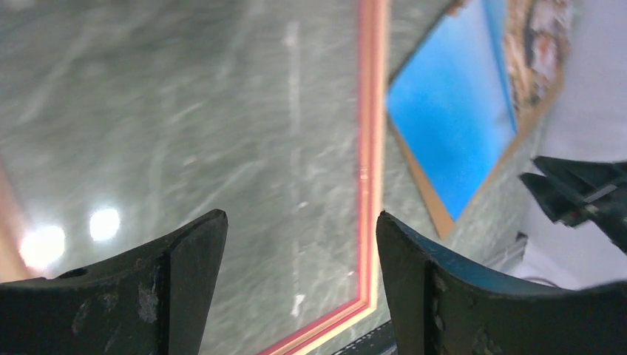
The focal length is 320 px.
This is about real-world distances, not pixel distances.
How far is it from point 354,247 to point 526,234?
597mm

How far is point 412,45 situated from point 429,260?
331 millimetres

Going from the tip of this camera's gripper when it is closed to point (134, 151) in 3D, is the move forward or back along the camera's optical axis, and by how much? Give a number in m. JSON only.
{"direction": "forward", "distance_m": 0.085}

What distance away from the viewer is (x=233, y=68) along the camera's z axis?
0.838ft

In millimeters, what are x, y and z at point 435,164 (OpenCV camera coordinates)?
(174, -21, 450)

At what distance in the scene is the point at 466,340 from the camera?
0.063 m

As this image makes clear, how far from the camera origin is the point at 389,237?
12.3cm

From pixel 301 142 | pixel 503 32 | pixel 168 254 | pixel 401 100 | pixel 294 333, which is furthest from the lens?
pixel 503 32

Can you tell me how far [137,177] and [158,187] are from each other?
17 mm

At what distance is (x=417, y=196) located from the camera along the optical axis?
17.96 inches

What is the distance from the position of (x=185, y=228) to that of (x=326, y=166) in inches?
9.43

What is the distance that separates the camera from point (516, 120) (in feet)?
1.802

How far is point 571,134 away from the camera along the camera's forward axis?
0.654 metres

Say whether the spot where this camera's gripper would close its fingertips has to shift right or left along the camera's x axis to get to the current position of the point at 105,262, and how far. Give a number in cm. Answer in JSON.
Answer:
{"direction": "left", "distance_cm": 4.9}

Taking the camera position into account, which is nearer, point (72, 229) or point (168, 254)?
point (168, 254)

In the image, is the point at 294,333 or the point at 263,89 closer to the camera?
the point at 263,89

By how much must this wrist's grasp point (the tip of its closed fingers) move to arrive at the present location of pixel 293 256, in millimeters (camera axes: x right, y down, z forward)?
(-15, 68, 208)

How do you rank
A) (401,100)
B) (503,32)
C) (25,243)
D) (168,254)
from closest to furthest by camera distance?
(168,254) < (25,243) < (401,100) < (503,32)

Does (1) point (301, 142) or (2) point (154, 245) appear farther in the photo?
(1) point (301, 142)

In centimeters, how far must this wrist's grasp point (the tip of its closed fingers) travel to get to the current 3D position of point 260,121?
15.7

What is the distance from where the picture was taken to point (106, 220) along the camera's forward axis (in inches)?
9.37

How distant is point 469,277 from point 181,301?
83 mm

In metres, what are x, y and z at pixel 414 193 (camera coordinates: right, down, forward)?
(0.143, 0.020, 0.450)

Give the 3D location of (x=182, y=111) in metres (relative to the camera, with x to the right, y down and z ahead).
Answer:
(-0.100, -0.052, 0.245)

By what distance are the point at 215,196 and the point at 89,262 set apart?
10.6 centimetres

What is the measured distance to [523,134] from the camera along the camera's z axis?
23.08 inches

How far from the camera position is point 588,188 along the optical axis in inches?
15.62
